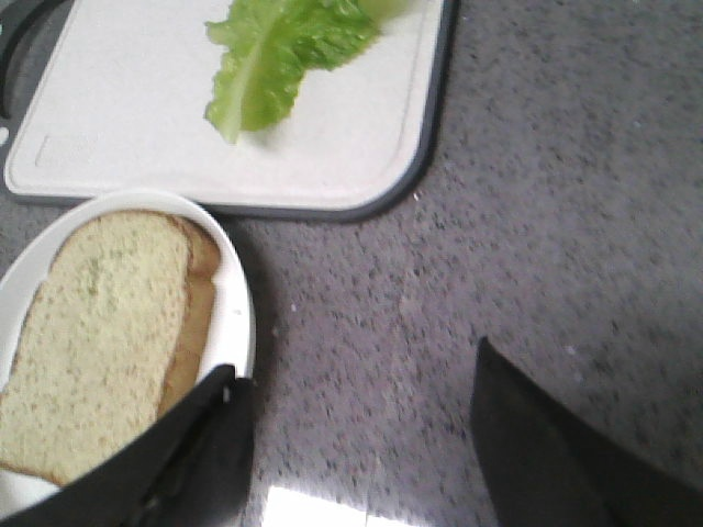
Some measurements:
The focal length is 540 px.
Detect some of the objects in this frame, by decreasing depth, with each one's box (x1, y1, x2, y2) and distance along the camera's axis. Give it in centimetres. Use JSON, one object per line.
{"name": "white cutting board", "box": [4, 0, 448, 213], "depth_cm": 37.4}
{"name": "green lettuce leaf", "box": [205, 0, 379, 143], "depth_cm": 31.1}
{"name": "bread slice", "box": [0, 211, 220, 485], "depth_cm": 27.2}
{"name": "white plate", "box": [0, 189, 255, 517], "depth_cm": 26.7}

